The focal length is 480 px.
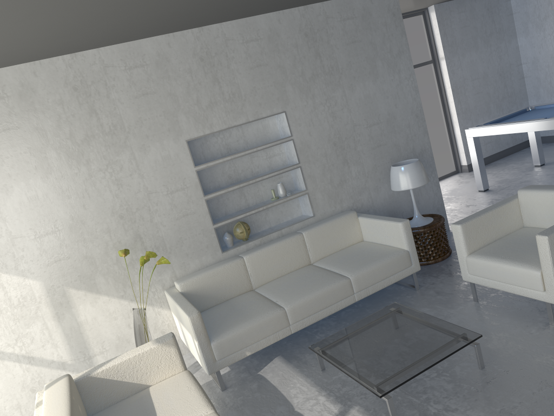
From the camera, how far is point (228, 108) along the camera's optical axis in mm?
4000

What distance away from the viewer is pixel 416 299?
3763 millimetres

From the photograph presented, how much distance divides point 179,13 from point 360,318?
2.58 m

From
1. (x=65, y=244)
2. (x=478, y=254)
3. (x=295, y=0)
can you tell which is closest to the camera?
(x=478, y=254)

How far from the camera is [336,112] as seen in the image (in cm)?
443

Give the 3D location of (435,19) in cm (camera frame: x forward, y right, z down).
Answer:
(691, 229, -272)

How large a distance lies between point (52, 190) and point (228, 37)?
184 cm

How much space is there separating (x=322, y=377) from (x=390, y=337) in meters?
0.52

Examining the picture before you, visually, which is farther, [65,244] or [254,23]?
[254,23]

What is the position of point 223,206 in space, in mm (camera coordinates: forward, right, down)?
(4263, -473, -17)

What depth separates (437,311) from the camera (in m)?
3.49

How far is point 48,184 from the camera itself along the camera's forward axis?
3481 millimetres

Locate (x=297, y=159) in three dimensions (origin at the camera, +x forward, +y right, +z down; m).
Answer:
(4.31, 0.18, -0.43)

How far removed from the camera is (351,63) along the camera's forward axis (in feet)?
14.7

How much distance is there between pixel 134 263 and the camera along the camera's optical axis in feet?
12.4

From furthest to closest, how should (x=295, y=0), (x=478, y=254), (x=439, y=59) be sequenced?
(x=439, y=59) → (x=295, y=0) → (x=478, y=254)

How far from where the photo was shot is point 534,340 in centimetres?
283

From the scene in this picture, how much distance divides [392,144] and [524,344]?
2.40 m

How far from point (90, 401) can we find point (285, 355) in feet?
4.50

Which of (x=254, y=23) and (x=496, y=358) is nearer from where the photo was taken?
(x=496, y=358)

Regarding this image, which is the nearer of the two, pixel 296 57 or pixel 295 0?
pixel 295 0

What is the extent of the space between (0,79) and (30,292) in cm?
151

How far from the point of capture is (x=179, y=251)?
391 centimetres
